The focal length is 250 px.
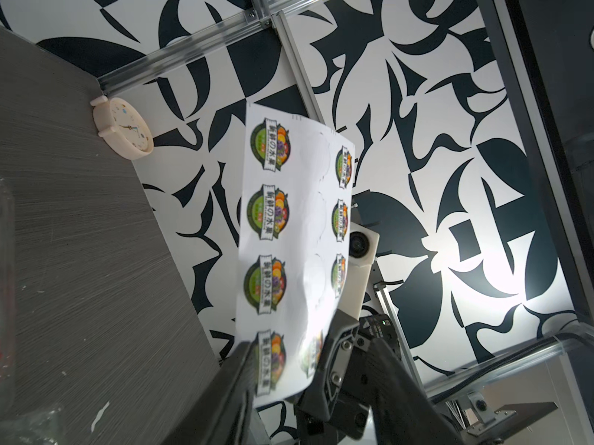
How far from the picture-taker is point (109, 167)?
0.520 meters

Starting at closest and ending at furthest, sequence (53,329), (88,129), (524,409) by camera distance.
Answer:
(53,329) < (88,129) < (524,409)

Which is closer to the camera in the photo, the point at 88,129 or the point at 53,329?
the point at 53,329

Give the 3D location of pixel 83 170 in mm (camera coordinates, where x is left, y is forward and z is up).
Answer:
(377, 455, 87)

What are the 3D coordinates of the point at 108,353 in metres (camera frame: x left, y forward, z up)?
(0.276, 0.384, -0.180)

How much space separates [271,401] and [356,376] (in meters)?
0.109

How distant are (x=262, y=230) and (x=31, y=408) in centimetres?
37.1

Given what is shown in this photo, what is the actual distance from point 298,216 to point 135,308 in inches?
18.61

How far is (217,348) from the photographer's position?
714 millimetres

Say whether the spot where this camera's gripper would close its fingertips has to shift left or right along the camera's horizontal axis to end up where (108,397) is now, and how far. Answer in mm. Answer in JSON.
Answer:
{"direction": "left", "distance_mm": 264}

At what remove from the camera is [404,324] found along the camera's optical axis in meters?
0.668

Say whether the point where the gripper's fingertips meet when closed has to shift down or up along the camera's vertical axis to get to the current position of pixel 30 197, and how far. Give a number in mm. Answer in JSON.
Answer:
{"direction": "up", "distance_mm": 80}

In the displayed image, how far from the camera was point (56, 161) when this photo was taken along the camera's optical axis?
0.412 metres

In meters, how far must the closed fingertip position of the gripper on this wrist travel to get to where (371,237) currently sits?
0.134

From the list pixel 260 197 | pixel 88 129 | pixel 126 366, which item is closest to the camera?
pixel 260 197

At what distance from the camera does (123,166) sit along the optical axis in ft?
1.841

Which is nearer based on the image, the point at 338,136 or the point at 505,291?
the point at 338,136

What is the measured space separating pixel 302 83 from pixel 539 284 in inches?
31.07

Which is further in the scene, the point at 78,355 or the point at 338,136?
the point at 78,355

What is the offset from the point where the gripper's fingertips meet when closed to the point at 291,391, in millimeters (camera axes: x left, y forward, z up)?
(6, 13, -21)

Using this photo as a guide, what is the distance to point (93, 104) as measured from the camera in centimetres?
52.6

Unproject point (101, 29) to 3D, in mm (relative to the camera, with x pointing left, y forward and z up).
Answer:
(392, 504, 364)

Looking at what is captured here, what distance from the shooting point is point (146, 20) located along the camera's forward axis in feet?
1.715

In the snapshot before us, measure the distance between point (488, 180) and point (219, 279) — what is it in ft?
2.458

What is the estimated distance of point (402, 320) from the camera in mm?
667

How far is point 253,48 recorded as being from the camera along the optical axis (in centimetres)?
62.7

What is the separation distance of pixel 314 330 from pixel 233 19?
2.361ft
